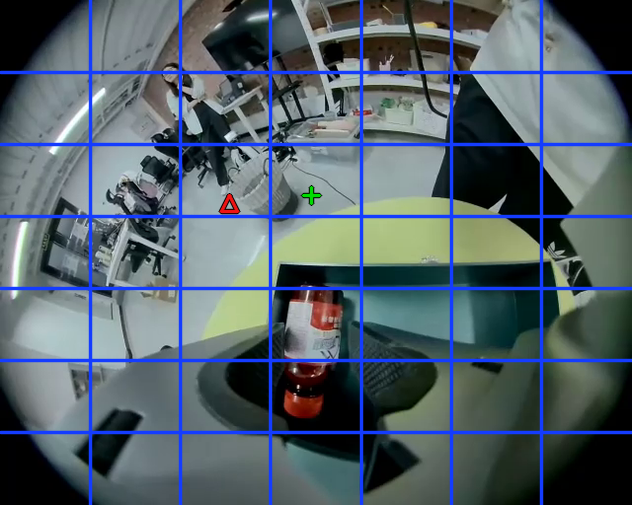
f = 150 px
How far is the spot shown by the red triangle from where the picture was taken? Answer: 60.0 inches
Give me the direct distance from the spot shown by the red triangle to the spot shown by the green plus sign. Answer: 40.4 inches
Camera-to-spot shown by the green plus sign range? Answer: 45.2 inches
